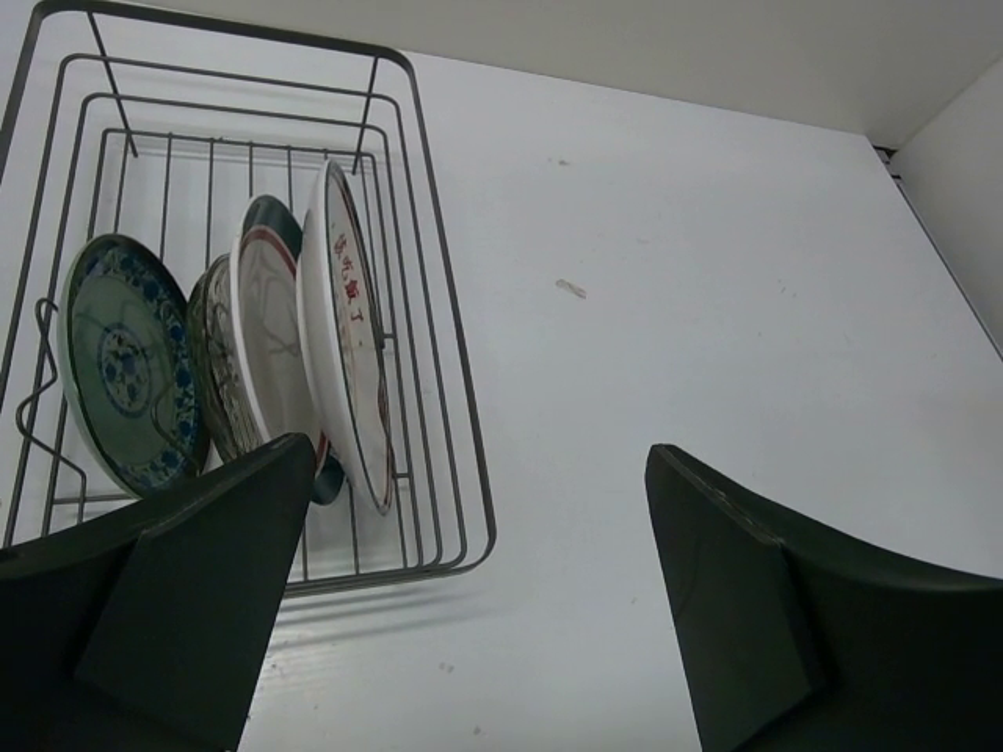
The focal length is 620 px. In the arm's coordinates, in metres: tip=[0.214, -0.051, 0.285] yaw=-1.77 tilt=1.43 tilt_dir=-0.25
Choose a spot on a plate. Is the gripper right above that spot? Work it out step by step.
Plate: pixel (339, 351)
Spot straight below the gripper: (354, 629)
Error right in the image ~ -0.036 m
Error up in the image ~ 0.081 m
Image right, in the arm's axes = (cos(yaw), sin(yaw)) = (cos(-1.77), sin(-1.77)) = (-0.198, -0.980)
Image up, in the arm's axes = (-sin(yaw), cos(yaw)) = (0.980, -0.198)
Move = error right * image right + error up * image up = -0.036 * (-0.198, -0.980) + 0.081 * (0.980, -0.198) = (0.087, 0.019) m
Goal = tip + move = (0.214, -0.051) + (0.087, 0.019) = (0.301, -0.032) m
Length of the move = sqrt(0.087**2 + 0.019**2) = 0.089 m
Lined up (within 0.02 m)? 0.089 >= 0.02, so no
